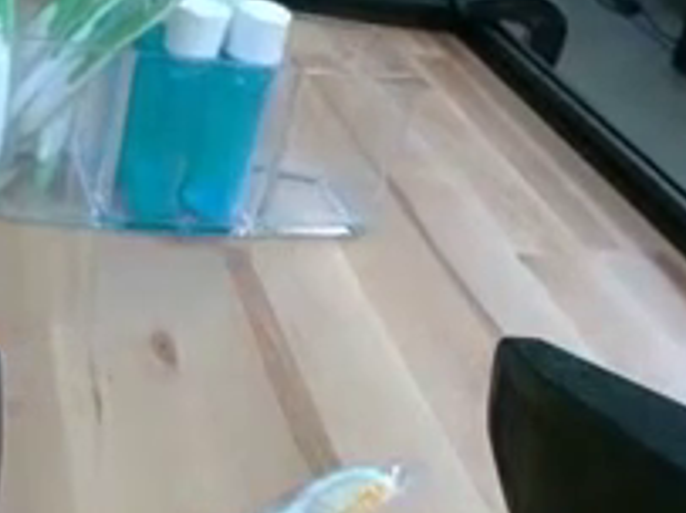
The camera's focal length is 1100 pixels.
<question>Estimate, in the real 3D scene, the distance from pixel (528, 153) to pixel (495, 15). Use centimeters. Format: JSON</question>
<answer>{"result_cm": 17.2}</answer>
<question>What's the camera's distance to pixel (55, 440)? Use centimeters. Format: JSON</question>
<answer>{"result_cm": 33.1}</answer>
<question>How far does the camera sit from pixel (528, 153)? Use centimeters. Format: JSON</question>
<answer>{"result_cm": 62.5}</answer>
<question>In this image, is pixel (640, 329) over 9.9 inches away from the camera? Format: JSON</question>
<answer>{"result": true}</answer>
